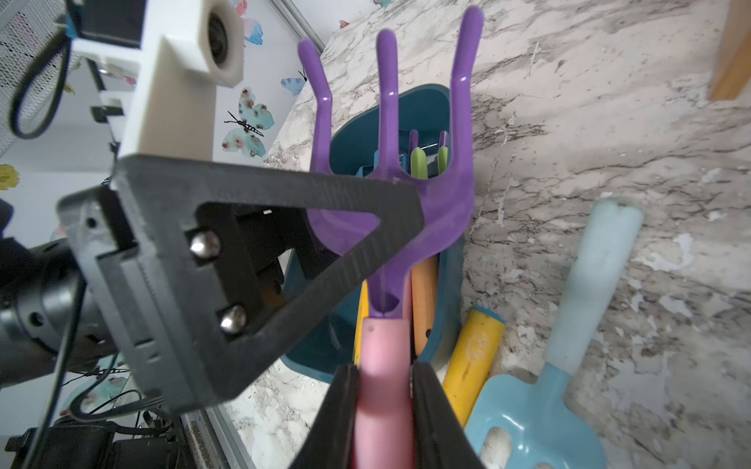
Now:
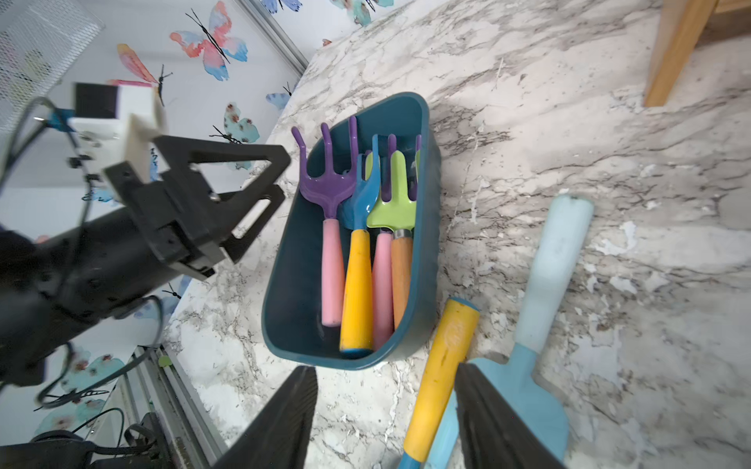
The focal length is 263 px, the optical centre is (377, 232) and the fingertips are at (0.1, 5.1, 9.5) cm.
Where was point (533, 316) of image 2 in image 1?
[567, 333]
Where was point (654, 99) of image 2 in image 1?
[723, 92]
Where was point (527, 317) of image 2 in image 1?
[560, 334]
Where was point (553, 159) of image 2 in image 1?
[594, 157]
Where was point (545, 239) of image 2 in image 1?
[586, 250]
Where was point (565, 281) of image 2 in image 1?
[607, 298]
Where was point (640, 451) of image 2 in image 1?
out of view
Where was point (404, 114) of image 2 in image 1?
[428, 104]
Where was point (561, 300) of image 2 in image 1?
[600, 318]
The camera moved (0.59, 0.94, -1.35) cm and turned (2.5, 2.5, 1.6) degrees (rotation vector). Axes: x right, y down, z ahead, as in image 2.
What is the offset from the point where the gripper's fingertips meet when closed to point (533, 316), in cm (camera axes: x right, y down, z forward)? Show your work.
In image 1: (567, 333)
Lens distortion: small
Corrected for the turn = (567, 333) rotated by (-2.5, -2.5, -1.6) degrees = (556, 338)
Disparity in x = 556 - 533 = 23 px
Pixels from centre = 556 - 377 = 179 px
Depth = (focal length · move right - pixels from centre · move ahead) / disparity = (263 · 0.59 - 179 · (-1.35)) / 23 = (155.17 - (-241.65)) / 23 = 396.82 / 23 = 17.3 cm
Right of the camera ≈ 10.3 cm
Down from the camera ≈ 5.1 cm
Offset = (right, down, depth) - fingertips = (10.3, 5.1, 17.3) - (0.1, 5.1, 9.5) = (10.2, 0.0, 7.8) cm
Between the fingers? no
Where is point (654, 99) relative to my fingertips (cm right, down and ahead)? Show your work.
In image 1: (723, 92)
Lens distortion: small
Corrected for the turn = (723, 92) rotated by (-2.5, -2.5, -1.6) degrees = (683, 105)
Disparity in x = 683 - 654 = 29 px
Pixels from centre = 683 - 377 = 306 px
Depth = (focal length · move right - pixels from centre · move ahead) / disparity = (263 · 0.59 - 306 · (-1.35)) / 29 = (155.17 - (-413.1)) / 29 = 568.27 / 29 = 19.6 cm
Right of the camera ≈ 20.7 cm
Down from the camera ≈ -9.3 cm
Offset = (right, down, depth) - fingertips = (20.7, -9.3, 19.6) - (0.1, 5.1, 9.5) = (20.6, -14.4, 10.1) cm
Between the fingers? no
